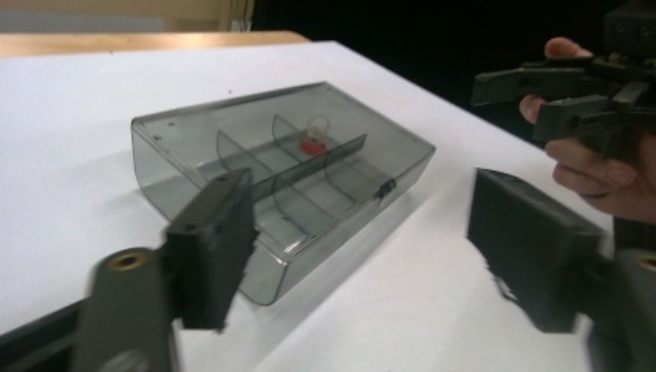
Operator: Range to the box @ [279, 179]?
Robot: ~0.224 m
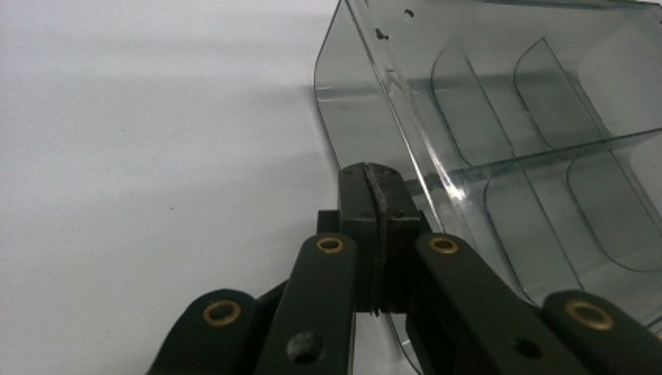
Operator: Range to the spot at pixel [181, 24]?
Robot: ~0.192 m
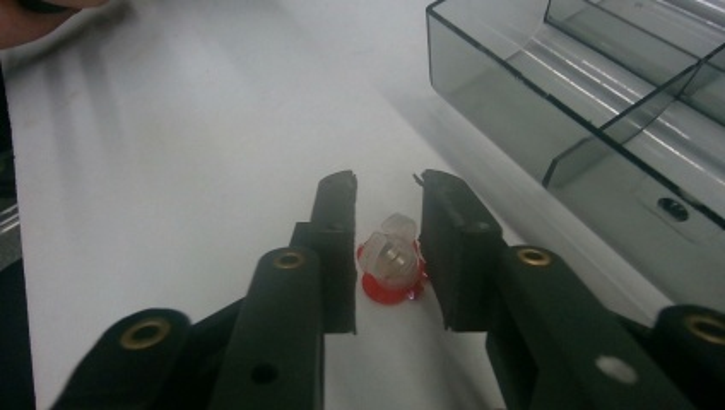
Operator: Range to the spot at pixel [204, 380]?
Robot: ~0.057 m
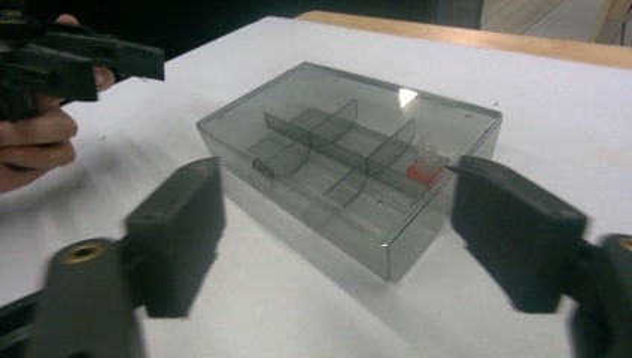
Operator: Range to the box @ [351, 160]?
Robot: ~0.235 m
